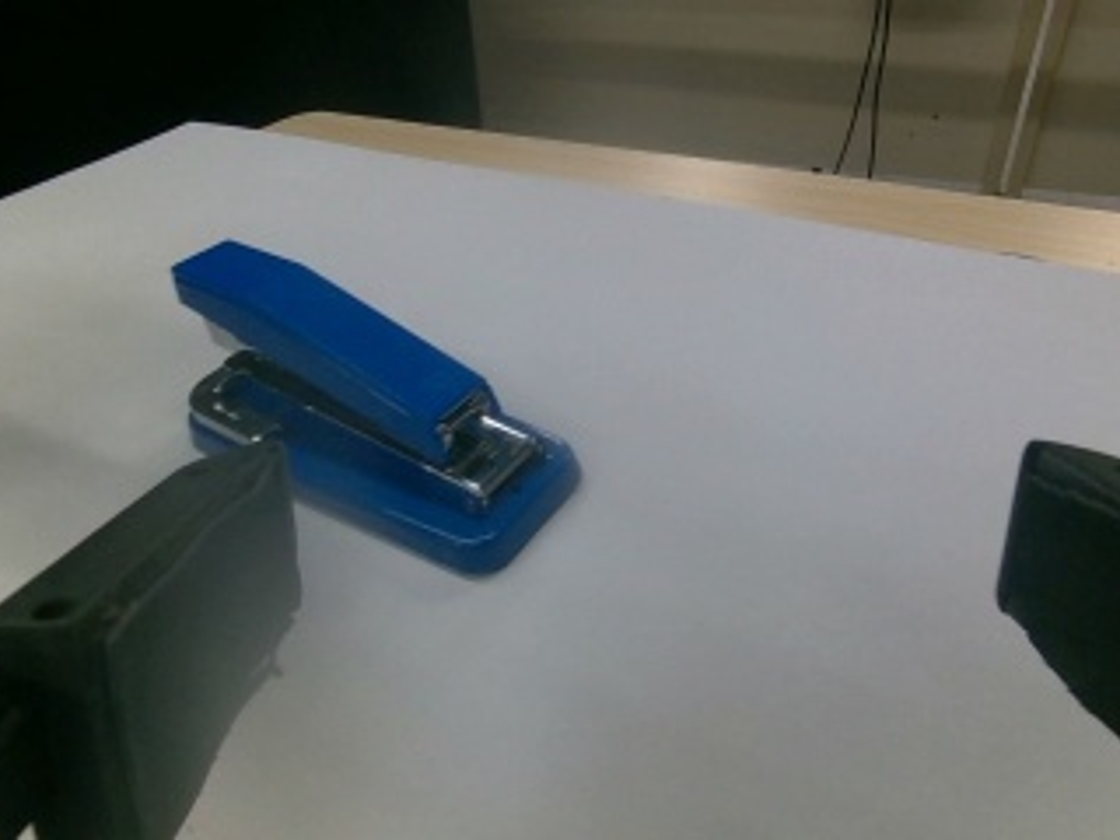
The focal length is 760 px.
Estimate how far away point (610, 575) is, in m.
0.19
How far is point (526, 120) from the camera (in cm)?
164.5
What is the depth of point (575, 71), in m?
1.52
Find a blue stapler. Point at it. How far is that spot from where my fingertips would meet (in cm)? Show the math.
Where the fingertips would meet: pixel (636, 463), depth ≈ 11.2 cm
Blue stapler: pixel (421, 463), depth ≈ 20.4 cm
Forward = object depth - fingertip depth = 20.4 - 11.2 = 9.2 cm
Right of the fingertips ≈ -5.0 cm
Down from the fingertips ≈ 0.6 cm
Total distance = sqrt(forward^2 + right^2 + down^2) = sqrt(9.2^2 + (-5.0)^2 + 0.6^2) = 10.5 cm
